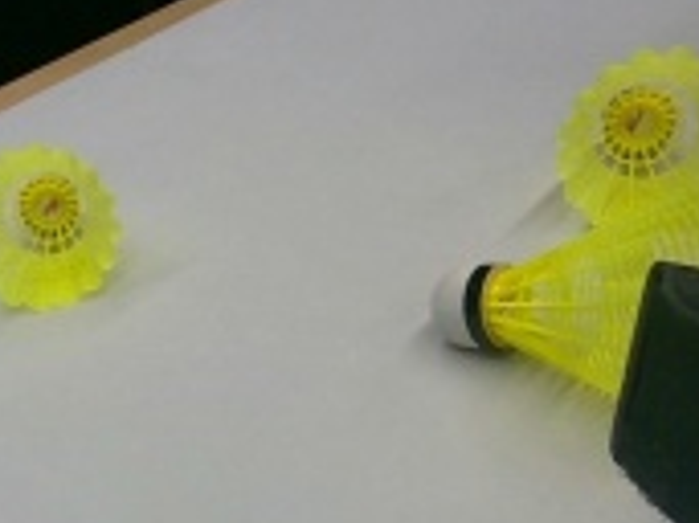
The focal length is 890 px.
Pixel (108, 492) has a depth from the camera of 25.0 cm.
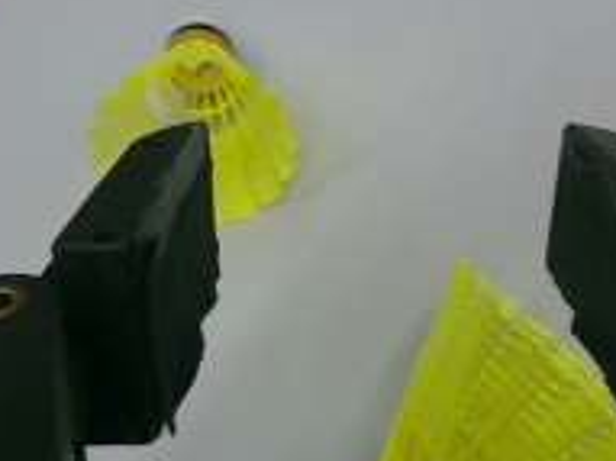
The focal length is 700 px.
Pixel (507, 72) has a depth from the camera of 23.5 cm.
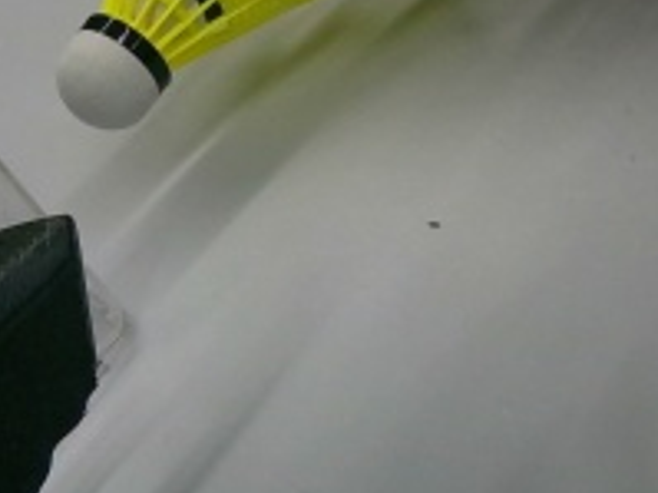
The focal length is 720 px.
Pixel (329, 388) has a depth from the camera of 16.5 cm.
